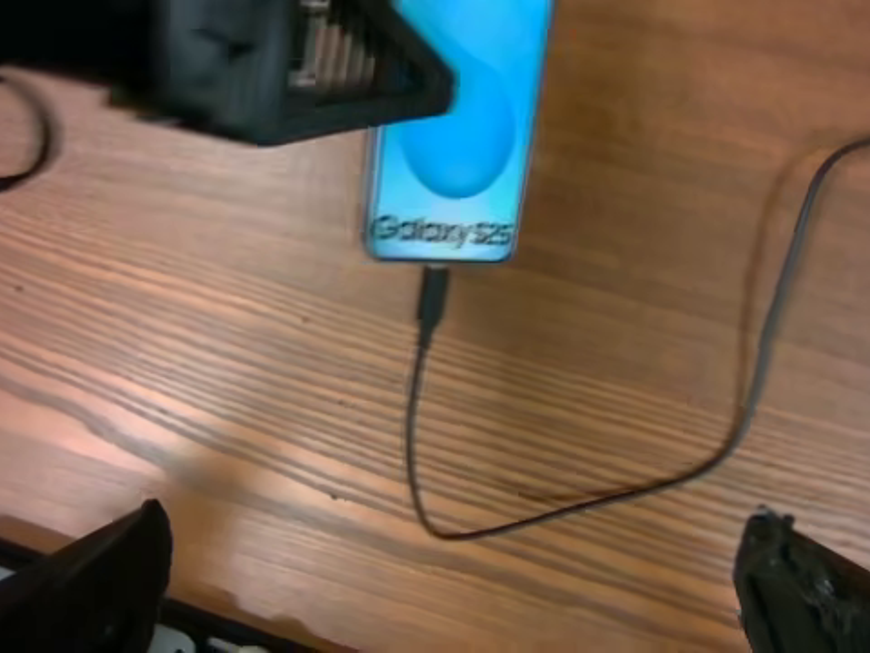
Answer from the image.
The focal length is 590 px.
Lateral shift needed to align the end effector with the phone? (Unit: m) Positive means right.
-0.003

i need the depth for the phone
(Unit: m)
0.235

